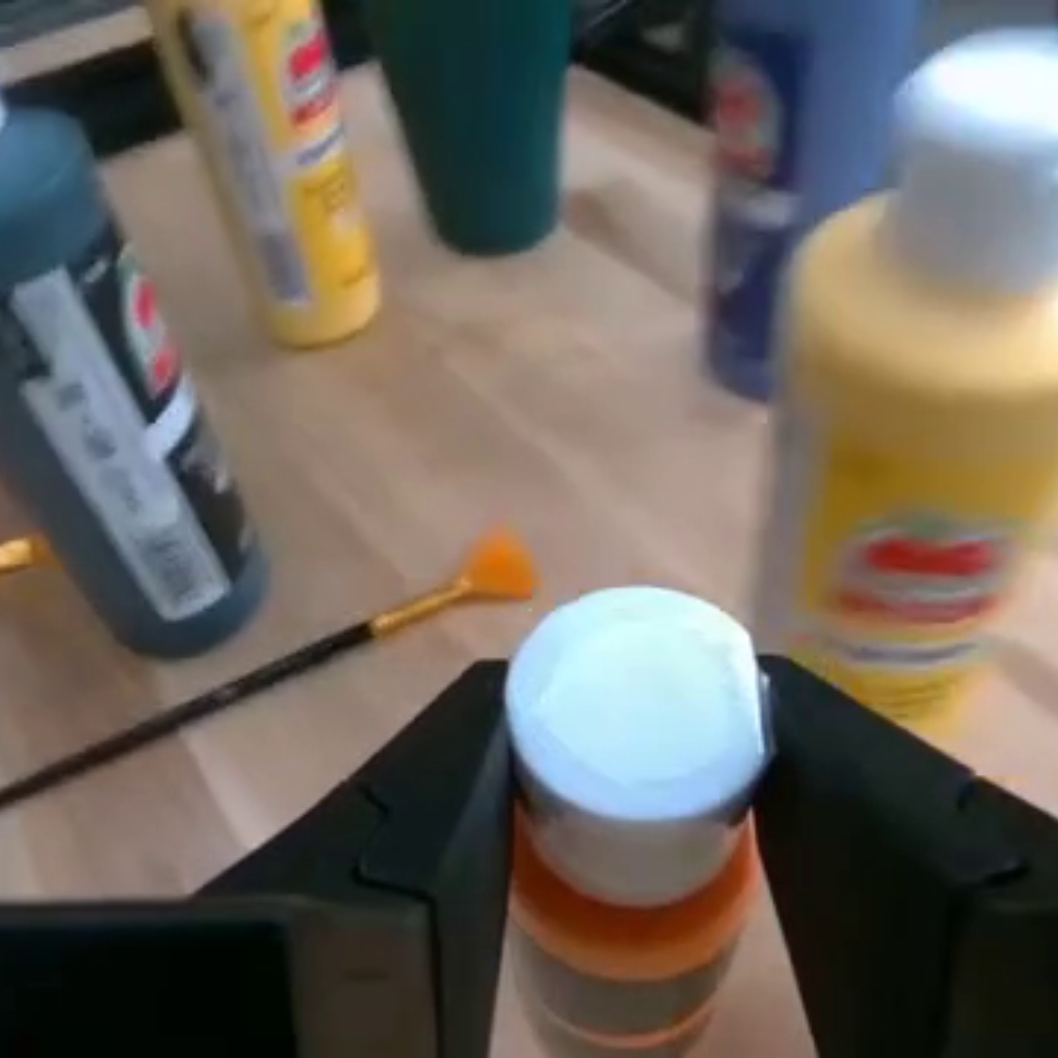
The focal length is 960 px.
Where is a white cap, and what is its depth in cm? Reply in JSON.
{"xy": [633, 677], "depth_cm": 9.7}
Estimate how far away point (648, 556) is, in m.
0.281
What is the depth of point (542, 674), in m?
0.098
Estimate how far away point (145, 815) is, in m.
0.238
